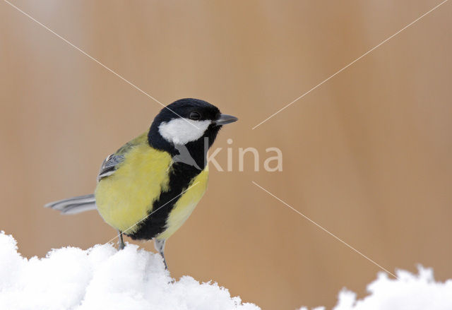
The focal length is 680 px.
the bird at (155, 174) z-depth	0.268 m
